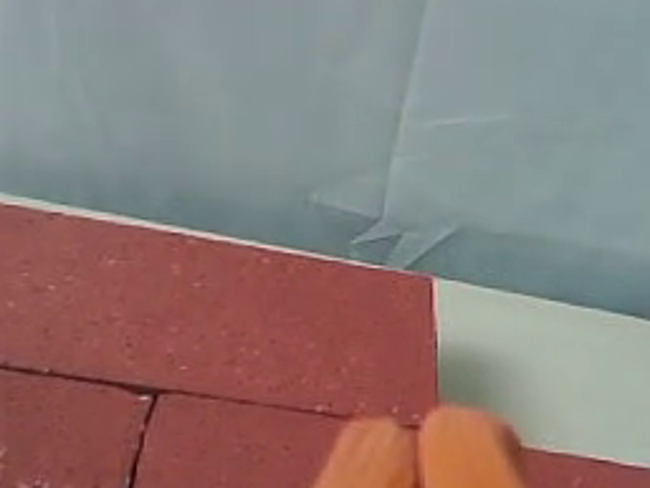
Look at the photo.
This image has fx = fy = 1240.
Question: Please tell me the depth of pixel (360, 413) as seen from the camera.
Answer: 55.3 centimeters

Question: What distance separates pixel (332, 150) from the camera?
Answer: 71.7 centimeters

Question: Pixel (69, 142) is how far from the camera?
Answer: 73.5 centimeters

